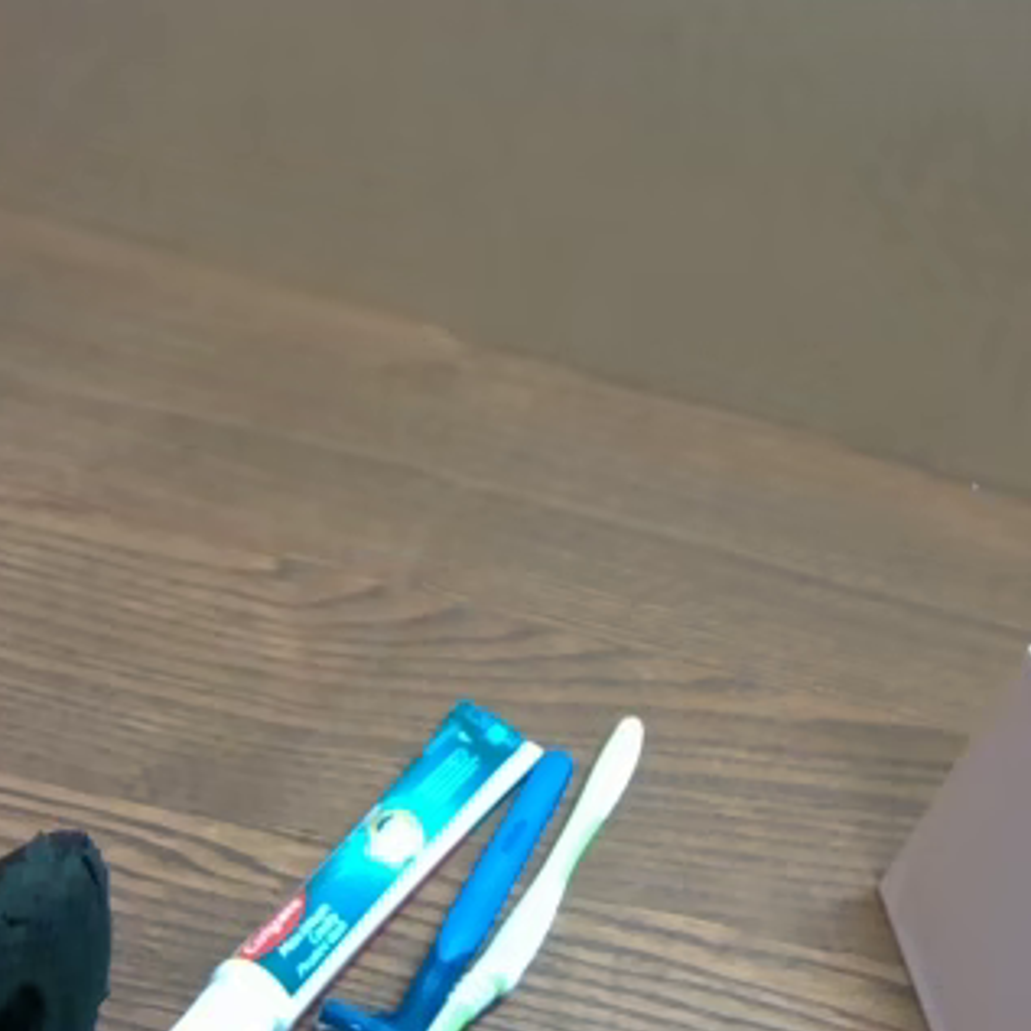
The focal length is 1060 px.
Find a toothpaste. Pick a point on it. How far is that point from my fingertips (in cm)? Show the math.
Where the fingertips would meet: at (623, 888), depth ≈ 9.5 cm
Toothpaste: at (476, 759), depth ≈ 31.7 cm
Forward = object depth − fingertip depth = 31.7 − 9.5 = 22.2 cm
Right of the fingertips ≈ -4.6 cm
Down from the fingertips ≈ 4.0 cm
Total distance = √(forward² + right² + down²) = √(22.2² + (-4.6)² + 4.0²) = 23.0 cm
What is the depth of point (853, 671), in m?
0.44
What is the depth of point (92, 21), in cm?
51.8
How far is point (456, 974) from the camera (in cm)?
25.4
